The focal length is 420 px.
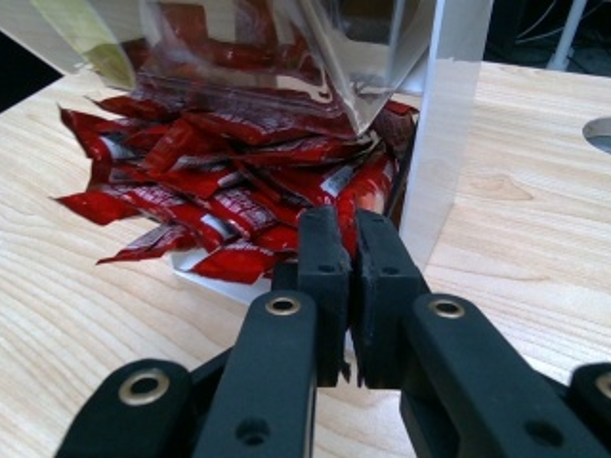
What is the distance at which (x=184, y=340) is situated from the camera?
225 mm

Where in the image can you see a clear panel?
[268,58]

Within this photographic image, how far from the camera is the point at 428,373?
2.59 inches

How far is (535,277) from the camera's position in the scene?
22.5cm

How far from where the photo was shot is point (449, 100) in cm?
16.1

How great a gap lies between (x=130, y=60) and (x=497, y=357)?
12.2cm

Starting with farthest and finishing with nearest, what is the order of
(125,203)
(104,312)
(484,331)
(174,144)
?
(104,312)
(125,203)
(174,144)
(484,331)

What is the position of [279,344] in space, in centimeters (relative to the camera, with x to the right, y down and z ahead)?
(-0.4, 1.8, 6.4)

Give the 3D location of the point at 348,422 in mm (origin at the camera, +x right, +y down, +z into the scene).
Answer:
(19, 87, 186)

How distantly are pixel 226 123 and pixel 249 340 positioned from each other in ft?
0.247

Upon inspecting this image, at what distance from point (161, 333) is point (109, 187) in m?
0.096

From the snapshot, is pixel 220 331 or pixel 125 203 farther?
pixel 220 331

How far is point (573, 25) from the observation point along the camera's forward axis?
1.368 meters

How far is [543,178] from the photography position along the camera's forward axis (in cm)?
27.6

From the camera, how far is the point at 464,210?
10.41 inches

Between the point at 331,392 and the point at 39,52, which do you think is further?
the point at 331,392

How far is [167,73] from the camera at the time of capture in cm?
12.1

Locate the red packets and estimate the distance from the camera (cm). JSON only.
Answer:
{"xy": [218, 191], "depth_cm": 14.6}

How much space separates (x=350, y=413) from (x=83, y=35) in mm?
178
